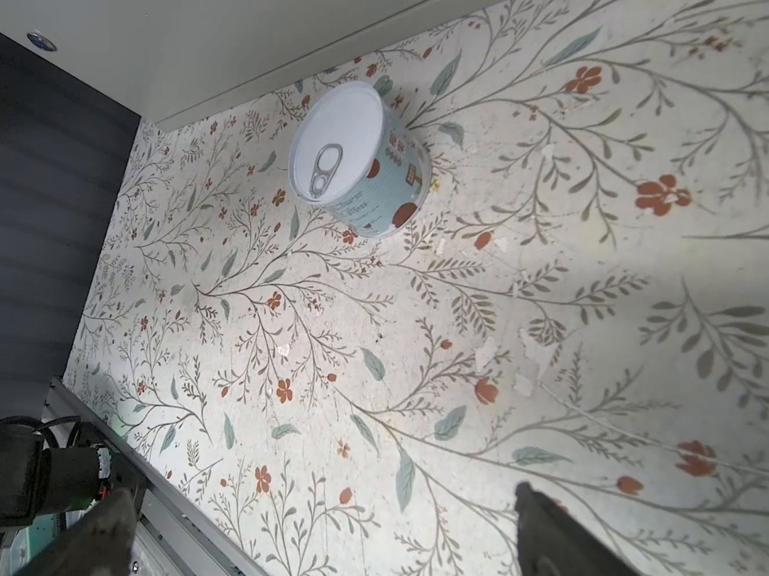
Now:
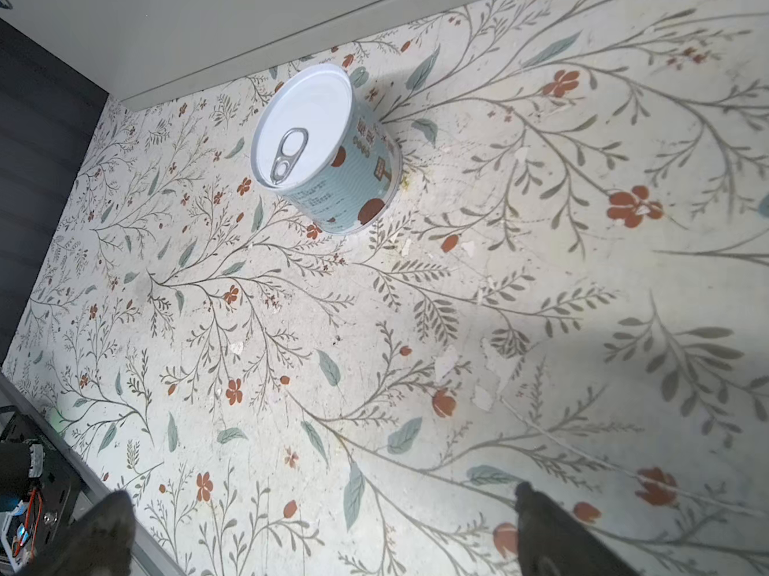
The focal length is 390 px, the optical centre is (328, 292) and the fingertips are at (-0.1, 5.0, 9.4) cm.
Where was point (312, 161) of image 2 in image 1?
[348, 175]
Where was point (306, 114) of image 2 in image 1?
[339, 131]
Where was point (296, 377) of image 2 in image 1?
[342, 374]
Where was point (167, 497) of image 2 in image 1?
[229, 490]
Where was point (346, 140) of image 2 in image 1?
[379, 153]
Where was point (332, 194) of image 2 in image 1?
[368, 203]
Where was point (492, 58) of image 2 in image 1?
[514, 59]
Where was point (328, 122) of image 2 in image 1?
[361, 137]
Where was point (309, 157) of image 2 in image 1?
[346, 171]
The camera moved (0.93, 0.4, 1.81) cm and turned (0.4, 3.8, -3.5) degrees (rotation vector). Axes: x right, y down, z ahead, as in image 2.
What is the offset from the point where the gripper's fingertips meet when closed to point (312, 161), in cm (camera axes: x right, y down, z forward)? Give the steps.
Same point in image 1: (348, 175)
Lens distortion: small
Corrected for the turn = (348, 175) rotated by (-0.4, -3.8, 3.5) degrees = (329, 179)
Disparity in y = 179 - 161 = 18 px
Pixels from centre = 179 - 292 = -113 px
Depth = (focal length * move down - pixels from centre * move ahead) / disparity = (390 * 0.4 - (-113) * 1.81) / 18 = (156 - (-204.53)) / 18 = 360.53 / 18 = 20.0 cm
Right of the camera: about -0.8 cm
Down from the camera: about -6.3 cm
Offset = (right, down, depth) - fingertips = (-0.8, -6.3, 20.0) - (-0.1, 5.0, 9.4) = (-0.7, -11.3, 10.6) cm
Would the fingertips close on that exact spot? no
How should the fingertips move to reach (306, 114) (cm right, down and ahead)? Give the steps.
Same point in image 1: (339, 131)
Lens distortion: small
Corrected for the turn = (339, 131) rotated by (-0.4, -3.8, 3.5) degrees = (323, 134)
Disparity in y = 134 - 114 = 20 px
Pixels from centre = 134 - 292 = -158 px
Depth = (focal length * move down - pixels from centre * move ahead) / disparity = (390 * 0.4 - (-158) * 1.81) / 20 = (156 - (-285.98)) / 20 = 441.98 / 20 = 22.1 cm
Right of the camera: about -1.2 cm
Down from the camera: about -9.5 cm
Offset = (right, down, depth) - fingertips = (-1.2, -9.5, 22.1) - (-0.1, 5.0, 9.4) = (-1.1, -14.5, 12.7) cm
Would the fingertips close on that exact spot? no
